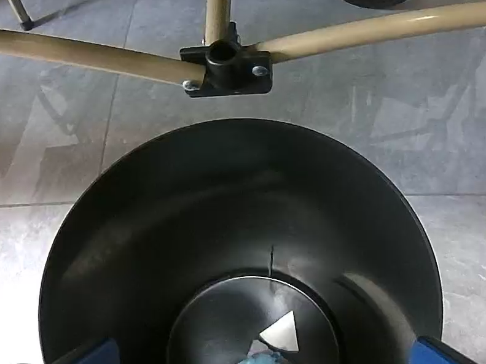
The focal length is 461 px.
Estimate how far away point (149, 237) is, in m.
0.33
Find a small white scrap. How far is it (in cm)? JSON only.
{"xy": [281, 338], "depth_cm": 47.6}
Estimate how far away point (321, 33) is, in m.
0.22
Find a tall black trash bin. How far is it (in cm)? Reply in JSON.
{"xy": [146, 249], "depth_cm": 33.4}
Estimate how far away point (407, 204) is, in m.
0.24
